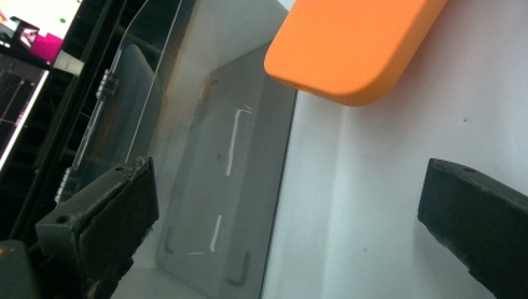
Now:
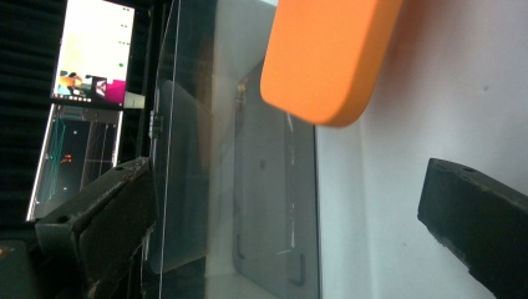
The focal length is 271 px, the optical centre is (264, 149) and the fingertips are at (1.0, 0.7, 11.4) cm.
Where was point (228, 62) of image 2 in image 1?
[205, 47]
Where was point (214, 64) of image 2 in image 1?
[186, 41]
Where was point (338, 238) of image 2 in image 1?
[293, 239]
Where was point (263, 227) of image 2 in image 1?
[205, 220]
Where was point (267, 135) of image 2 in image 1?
[231, 129]
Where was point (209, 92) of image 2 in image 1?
[169, 72]
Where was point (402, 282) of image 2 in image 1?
[356, 286]
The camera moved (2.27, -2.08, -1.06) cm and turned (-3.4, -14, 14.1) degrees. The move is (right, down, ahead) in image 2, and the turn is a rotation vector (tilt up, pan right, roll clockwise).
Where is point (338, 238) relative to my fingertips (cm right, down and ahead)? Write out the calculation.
Same point in image 1: (293, 239)
Lens distortion: small
With the camera's turn undone = (293, 239) rotated by (3.4, 14, -14.1) degrees = (382, 208)
Parallax in x = 382 - 338 = 44 px
Pixels from centre = 382 - 264 = 118 px
Depth = (focal length * move right - pixels from centre * move ahead) / parallax = (271 * 2.27 - 118 * (-1.06)) / 44 = (615.17 - (-125.08)) / 44 = 740.25 / 44 = 16.8 cm
Right of the camera = (x - centre x) * depth / focal length = (338 - 264) * 16.8 / 271 = 4.6 cm
Down from the camera = (y - centre y) * depth / focal length = (238 - 149) * 16.8 / 271 = 5.5 cm
From the fingertips = (right, down, depth) - fingertips = (4.6, 5.5, 16.8) - (1.0, 0.7, 11.4) = (3.6, 4.8, 5.4) cm
Between the fingers? no
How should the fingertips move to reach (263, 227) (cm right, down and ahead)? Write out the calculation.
Same point in image 1: (205, 220)
Lens distortion: small
With the camera's turn undone = (205, 220) rotated by (3.4, 14, -14.1) degrees = (288, 206)
Parallax in x = 288 - 263 = 25 px
Pixels from centre = 288 - 264 = 24 px
Depth = (focal length * move right - pixels from centre * move ahead) / parallax = (271 * 2.27 - 24 * (-1.06)) / 25 = (615.17 - (-25.44)) / 25 = 640.61 / 25 = 25.6 cm
Right of the camera = (x - centre x) * depth / focal length = (263 - 264) * 25.6 / 271 = -0.1 cm
Down from the camera = (y - centre y) * depth / focal length = (227 - 149) * 25.6 / 271 = 7.4 cm
From the fingertips = (right, down, depth) - fingertips = (-0.1, 7.4, 25.6) - (1.0, 0.7, 11.4) = (-1.1, 6.7, 14.2) cm
Between the fingers? no
